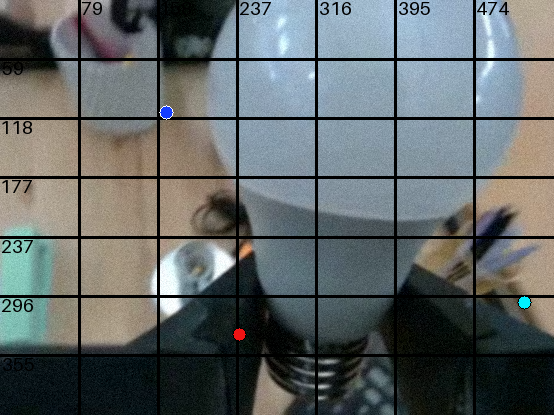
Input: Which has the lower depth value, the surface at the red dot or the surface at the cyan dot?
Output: surface at the red dot
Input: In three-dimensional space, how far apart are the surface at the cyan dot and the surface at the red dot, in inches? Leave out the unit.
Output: 22.4
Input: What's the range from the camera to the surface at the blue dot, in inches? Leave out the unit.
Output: 21.8
